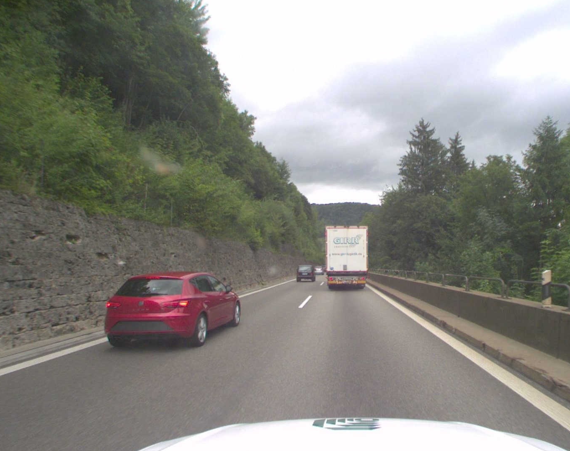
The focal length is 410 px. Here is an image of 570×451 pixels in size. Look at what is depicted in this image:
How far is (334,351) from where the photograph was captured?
7.03m

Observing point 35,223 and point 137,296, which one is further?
point 35,223

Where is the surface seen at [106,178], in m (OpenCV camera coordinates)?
(-5.48, -1.38, 13.94)

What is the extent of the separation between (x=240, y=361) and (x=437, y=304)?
27.8 feet

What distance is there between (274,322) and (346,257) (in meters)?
13.5

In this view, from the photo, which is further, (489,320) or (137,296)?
(489,320)

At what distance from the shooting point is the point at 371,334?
855cm

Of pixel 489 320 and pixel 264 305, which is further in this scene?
pixel 264 305

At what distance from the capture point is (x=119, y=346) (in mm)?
5763

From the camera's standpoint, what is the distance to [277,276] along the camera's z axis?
3976 cm

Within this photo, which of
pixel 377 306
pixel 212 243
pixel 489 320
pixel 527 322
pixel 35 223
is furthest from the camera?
pixel 212 243

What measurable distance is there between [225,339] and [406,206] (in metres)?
42.7

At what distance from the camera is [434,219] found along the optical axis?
4414cm

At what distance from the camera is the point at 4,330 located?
801 centimetres

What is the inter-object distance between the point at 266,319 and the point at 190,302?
4477 millimetres

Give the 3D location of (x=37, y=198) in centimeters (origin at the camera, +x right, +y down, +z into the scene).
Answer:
(-550, -56, 1024)

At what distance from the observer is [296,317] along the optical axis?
1196cm

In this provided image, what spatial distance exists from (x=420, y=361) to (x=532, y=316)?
7.22ft

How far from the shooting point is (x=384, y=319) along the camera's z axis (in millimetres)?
11089

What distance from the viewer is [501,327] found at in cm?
759

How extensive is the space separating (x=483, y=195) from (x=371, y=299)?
20803 millimetres

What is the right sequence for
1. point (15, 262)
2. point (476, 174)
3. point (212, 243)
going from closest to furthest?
1. point (15, 262)
2. point (212, 243)
3. point (476, 174)

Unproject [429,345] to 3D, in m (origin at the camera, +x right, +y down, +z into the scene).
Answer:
(2.77, 2.23, 7.22)
